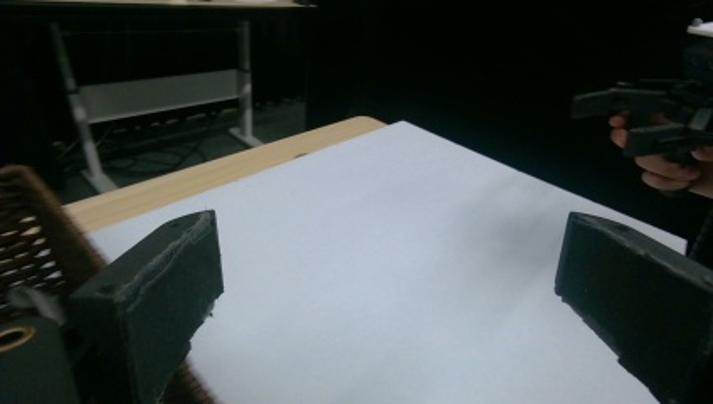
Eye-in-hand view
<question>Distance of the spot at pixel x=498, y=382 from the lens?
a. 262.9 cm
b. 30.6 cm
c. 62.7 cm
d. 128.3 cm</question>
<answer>b</answer>
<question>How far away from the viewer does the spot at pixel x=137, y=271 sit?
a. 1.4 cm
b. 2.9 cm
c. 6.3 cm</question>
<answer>c</answer>
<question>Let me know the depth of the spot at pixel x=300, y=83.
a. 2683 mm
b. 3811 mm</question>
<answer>a</answer>
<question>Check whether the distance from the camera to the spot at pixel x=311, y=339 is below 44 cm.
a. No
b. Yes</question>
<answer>b</answer>
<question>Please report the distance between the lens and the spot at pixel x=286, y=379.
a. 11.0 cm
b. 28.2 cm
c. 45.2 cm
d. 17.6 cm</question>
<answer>b</answer>
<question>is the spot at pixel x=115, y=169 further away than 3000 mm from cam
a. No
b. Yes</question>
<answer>a</answer>
